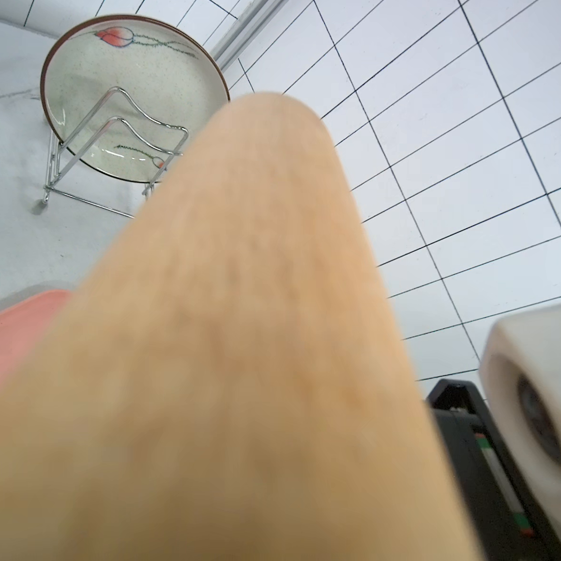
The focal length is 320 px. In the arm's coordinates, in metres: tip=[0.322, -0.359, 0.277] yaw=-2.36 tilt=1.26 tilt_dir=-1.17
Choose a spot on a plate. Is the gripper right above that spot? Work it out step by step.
Plate: at (129, 76)
Where the gripper would land: (246, 455)
Error right in the image ~ -0.044 m
Error up in the image ~ 0.306 m
Image right, in the arm's axes = (cos(yaw), sin(yaw)) = (cos(-2.36), sin(-2.36)) = (-0.710, -0.704)
Image up, in the arm's axes = (-sin(yaw), cos(yaw)) = (0.704, -0.710)
Move = error right * image right + error up * image up = -0.044 * (-0.710, -0.704) + 0.306 * (0.704, -0.710) = (0.247, -0.186) m
Target = tip + move = (0.322, -0.359) + (0.247, -0.186) = (0.569, -0.545) m
Distance to move = sqrt(0.247**2 + (-0.186)**2) = 0.309 m
Lined up (within 0.02 m)? 0.309 >= 0.02, so no
